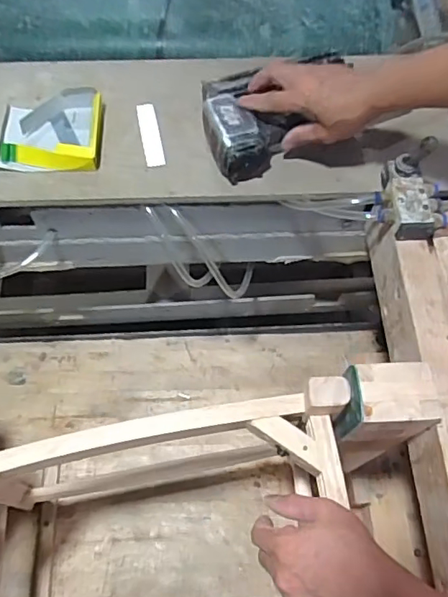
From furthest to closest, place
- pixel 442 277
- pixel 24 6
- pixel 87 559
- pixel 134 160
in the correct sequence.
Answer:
pixel 24 6
pixel 87 559
pixel 134 160
pixel 442 277

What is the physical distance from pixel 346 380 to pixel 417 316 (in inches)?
4.82

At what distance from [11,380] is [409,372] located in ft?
2.47

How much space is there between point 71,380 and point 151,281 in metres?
0.25

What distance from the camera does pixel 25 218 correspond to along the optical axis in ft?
2.41

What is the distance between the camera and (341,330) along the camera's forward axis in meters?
1.08

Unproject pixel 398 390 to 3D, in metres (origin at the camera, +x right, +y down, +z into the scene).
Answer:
(0.176, 0.094, 0.535)

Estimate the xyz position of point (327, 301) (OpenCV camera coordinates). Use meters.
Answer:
(0.209, 0.005, 1.067)

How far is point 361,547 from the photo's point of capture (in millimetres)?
472

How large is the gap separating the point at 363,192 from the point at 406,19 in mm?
551

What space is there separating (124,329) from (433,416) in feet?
2.22

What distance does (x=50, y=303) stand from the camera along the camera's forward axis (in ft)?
3.57

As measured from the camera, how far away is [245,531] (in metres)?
0.90

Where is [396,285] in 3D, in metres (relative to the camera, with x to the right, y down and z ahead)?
(0.208, -0.015, 0.639)

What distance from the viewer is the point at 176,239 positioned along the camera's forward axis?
788 mm

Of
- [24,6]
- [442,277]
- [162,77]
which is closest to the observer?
[442,277]

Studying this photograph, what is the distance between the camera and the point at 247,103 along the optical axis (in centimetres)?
67.5

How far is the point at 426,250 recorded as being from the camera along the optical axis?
63.9 cm

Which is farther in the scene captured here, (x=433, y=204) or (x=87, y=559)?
(x=87, y=559)

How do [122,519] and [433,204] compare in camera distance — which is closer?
[433,204]

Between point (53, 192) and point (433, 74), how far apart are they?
46.7 cm

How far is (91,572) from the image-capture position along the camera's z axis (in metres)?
0.87

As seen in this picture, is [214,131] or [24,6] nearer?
[214,131]
